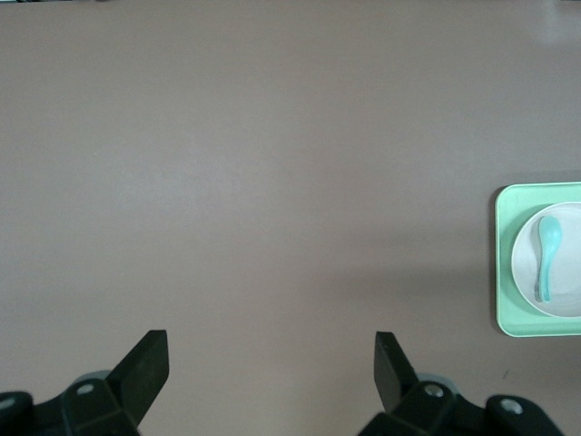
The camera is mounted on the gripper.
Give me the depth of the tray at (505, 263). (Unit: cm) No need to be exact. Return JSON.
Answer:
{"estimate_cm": 61}
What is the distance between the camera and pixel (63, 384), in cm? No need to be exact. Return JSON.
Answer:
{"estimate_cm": 63}
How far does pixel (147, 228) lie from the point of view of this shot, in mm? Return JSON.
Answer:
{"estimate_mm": 614}
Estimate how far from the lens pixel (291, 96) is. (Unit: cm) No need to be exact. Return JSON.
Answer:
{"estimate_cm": 60}
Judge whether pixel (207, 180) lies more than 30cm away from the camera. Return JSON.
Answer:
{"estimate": true}
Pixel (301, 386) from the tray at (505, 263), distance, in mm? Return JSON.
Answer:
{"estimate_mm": 417}
